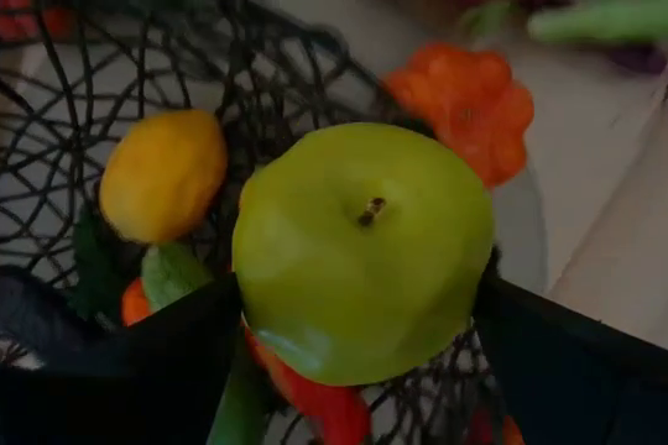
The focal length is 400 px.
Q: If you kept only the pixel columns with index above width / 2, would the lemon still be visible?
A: No
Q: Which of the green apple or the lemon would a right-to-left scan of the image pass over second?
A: The lemon
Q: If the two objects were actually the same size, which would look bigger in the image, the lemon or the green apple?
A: The green apple
